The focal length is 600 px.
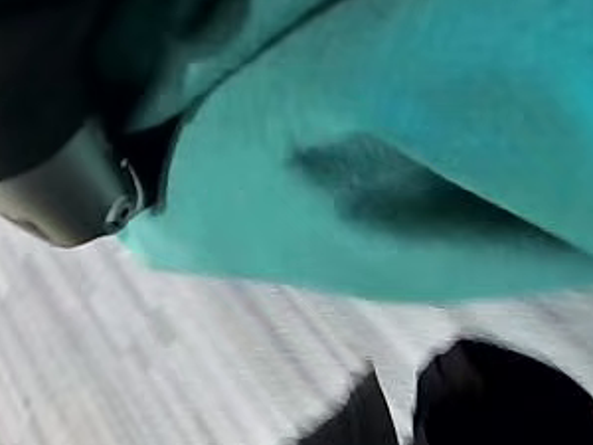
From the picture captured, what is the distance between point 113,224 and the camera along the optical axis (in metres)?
0.078

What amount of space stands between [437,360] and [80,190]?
71 mm

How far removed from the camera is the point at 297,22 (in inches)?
2.33

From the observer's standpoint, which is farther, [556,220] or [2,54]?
[556,220]

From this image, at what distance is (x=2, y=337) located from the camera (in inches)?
41.67

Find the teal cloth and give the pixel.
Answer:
(568,60)

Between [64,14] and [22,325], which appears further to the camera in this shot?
[22,325]

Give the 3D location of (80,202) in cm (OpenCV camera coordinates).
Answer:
(-2.6, -0.2, 7.1)

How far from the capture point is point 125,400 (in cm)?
87.7

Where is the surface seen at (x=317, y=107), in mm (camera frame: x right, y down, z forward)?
(2, -12, 64)

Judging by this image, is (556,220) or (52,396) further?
(52,396)

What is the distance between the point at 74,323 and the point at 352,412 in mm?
951

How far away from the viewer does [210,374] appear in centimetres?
78.4

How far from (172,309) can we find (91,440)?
0.908ft

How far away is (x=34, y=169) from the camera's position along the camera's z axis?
2.46 inches

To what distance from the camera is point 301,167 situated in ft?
0.227

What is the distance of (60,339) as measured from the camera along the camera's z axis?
37.92 inches
